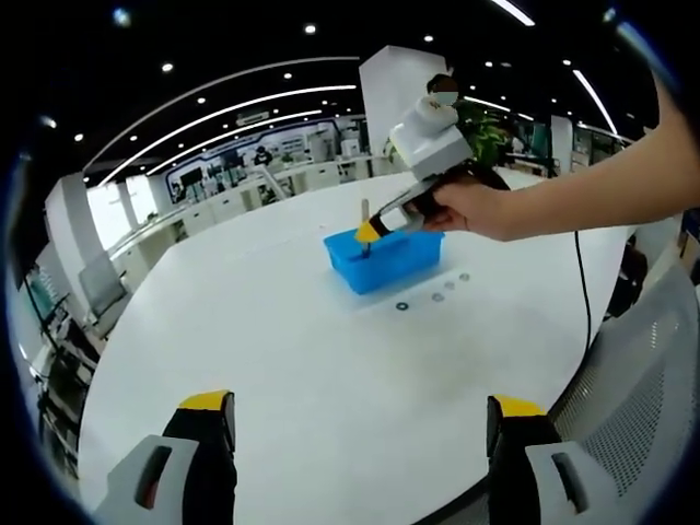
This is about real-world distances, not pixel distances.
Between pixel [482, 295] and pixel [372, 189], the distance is seventy-two centimetres.
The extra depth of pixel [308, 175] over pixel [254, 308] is two hundred eight centimetres.
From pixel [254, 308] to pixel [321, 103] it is five hundred ten centimetres.
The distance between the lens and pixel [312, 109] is three hundred seventy-five centimetres.
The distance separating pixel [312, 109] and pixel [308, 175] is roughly two hundred seventy-four centimetres.
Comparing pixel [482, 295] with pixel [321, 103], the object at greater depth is pixel [321, 103].
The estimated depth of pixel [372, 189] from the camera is eighty-seven centimetres.
